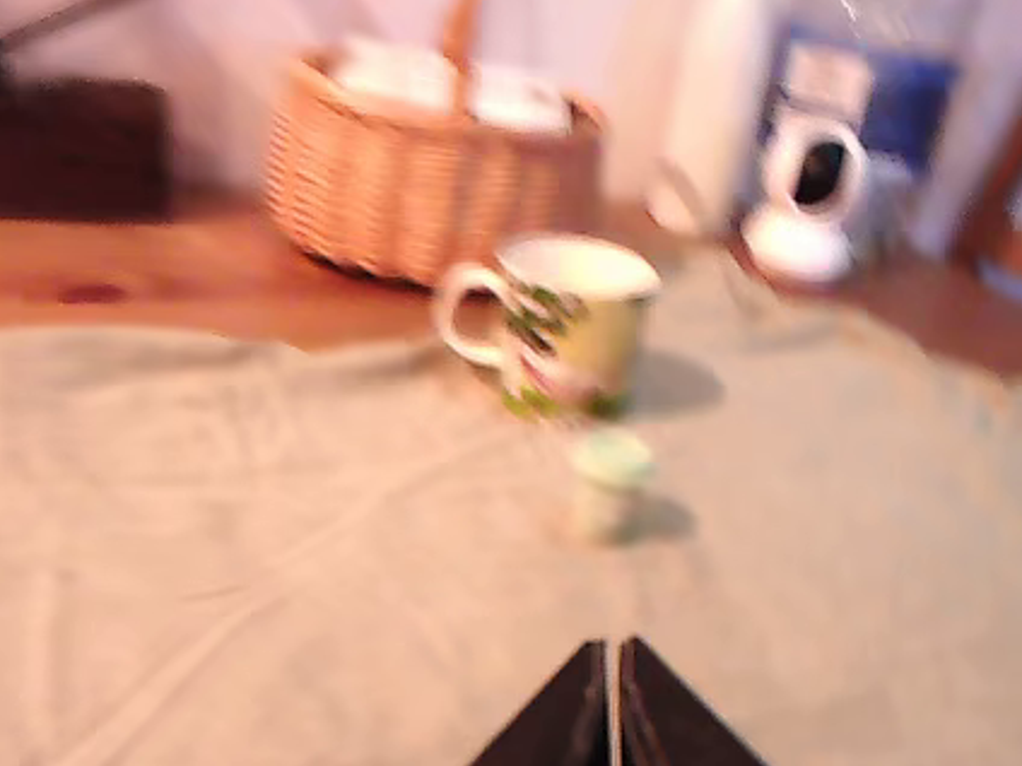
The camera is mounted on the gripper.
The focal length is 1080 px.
Q1. Does the mug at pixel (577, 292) span less than 20 centimeters in width?
A1. yes

Q2. Relative to the basket at pixel (384, 189), which way is the mug in the photo: right or left?
A2. right

